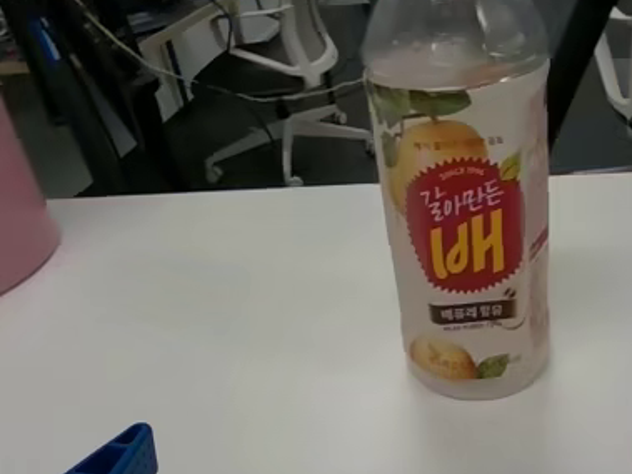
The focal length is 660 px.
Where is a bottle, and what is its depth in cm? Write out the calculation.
Location: (462, 149)
Edges: (373, 134), (546, 115)
Apparent size = √((546 − 373)² + (134 − 115)²) = 174 px
Physical size ≈ 6.4 cm
Depth = focal length × physical size ÷ apparent size = 660 × 6.4 ÷ 174 = 24.3 cm
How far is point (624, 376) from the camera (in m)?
0.286
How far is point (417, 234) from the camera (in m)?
0.251
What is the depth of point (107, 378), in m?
0.330
